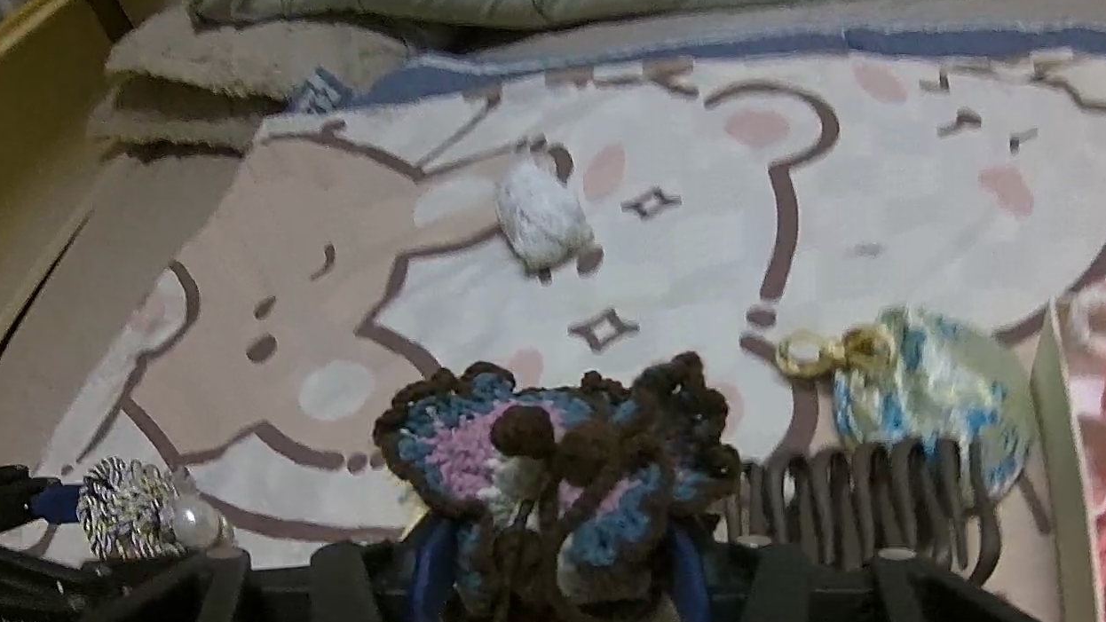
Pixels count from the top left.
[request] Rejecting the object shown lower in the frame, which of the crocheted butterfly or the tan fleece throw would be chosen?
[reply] The tan fleece throw
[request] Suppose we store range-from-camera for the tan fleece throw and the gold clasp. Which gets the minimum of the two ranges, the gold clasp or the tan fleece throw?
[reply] The gold clasp
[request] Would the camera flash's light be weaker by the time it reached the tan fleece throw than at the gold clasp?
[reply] Yes
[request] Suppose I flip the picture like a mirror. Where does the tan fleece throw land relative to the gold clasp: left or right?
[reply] Right
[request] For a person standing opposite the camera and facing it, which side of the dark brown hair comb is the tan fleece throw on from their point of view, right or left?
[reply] Right
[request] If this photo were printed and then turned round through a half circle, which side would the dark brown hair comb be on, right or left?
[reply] Left
